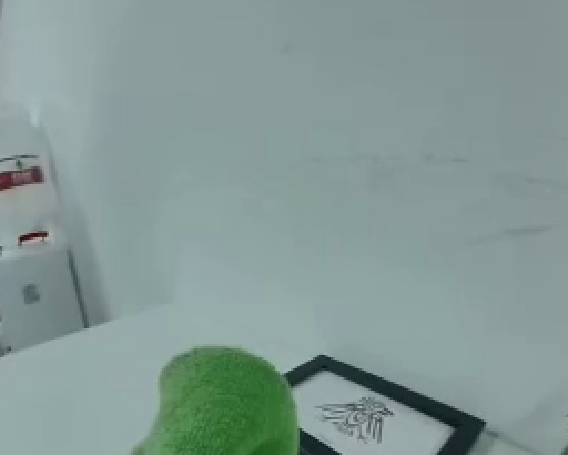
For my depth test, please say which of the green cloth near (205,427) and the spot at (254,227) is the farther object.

the spot at (254,227)

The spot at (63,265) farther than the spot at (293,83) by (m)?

about 0.673 metres

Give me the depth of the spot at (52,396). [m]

about 0.246 metres

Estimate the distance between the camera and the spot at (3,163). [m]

about 0.889 metres

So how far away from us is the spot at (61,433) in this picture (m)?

about 0.194 metres

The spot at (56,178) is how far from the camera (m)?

about 1.001 metres

